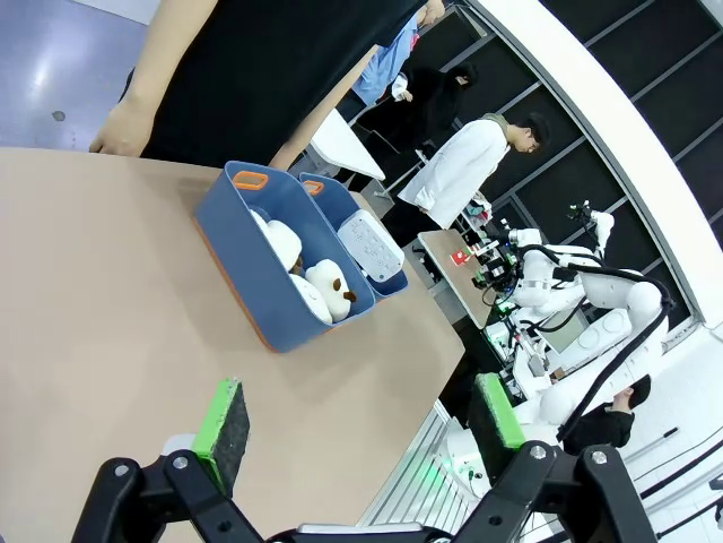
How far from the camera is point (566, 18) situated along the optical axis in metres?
3.493

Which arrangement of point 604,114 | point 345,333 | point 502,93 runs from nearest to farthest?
point 345,333 → point 604,114 → point 502,93

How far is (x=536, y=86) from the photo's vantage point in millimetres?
3936

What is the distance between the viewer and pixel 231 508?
79 millimetres

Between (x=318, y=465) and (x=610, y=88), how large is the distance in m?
4.584

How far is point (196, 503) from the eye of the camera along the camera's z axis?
80 mm

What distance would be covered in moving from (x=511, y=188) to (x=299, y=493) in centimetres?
444.5

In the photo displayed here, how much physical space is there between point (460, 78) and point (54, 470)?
11.603ft

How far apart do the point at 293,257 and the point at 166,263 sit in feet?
0.682

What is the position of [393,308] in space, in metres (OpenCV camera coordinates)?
(0.075, 0.071, 0.947)

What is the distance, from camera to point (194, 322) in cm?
45.7

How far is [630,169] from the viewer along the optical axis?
3.484 meters

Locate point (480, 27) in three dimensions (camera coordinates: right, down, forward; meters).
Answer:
(1.419, -2.965, 4.100)

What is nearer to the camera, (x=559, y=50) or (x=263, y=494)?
(x=263, y=494)

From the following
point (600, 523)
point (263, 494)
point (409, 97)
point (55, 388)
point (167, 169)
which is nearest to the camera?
point (600, 523)

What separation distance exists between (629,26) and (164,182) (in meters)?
4.880

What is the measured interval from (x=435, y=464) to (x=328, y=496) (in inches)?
23.63

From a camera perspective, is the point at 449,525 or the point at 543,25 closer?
the point at 449,525

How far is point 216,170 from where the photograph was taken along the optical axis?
26.92 inches

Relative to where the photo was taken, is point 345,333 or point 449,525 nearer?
point 345,333

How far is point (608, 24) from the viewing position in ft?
10.740

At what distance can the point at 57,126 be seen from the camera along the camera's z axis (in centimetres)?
141.2

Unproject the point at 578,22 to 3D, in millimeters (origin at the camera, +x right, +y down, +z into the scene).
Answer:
(2399, -2811, 3432)
